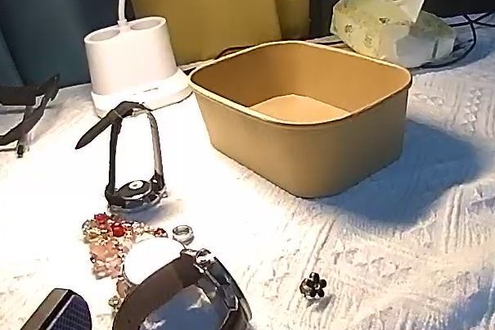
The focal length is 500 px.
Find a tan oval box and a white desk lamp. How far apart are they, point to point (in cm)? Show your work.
Tan oval box: pixel (273, 129), depth: about 30.2 cm
White desk lamp: pixel (132, 62), depth: about 49.6 cm
Offset across the image: about 17.8 cm
Depth offset = 49.6 - 30.2 = 19.4 cm
Straight-line distance = sqrt(offset across the image^2 + depth offset^2) = sqrt(17.8^2 + 19.4^2) = 26.3 cm
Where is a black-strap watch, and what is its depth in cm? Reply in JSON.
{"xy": [200, 269], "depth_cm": 22.8}
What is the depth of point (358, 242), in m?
0.280
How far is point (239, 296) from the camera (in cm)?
21.5
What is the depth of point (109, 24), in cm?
56.1
